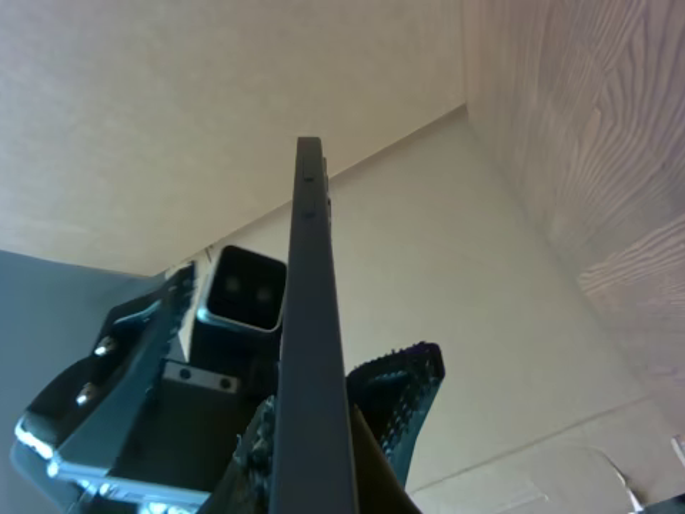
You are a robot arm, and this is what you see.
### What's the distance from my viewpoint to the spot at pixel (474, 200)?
914 mm

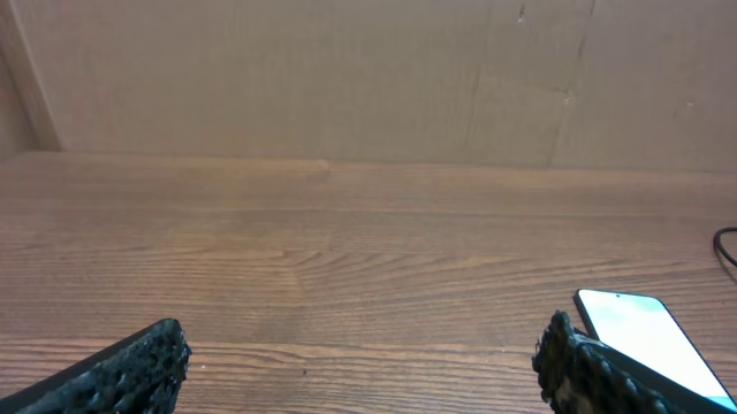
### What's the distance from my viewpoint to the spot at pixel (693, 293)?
367 mm

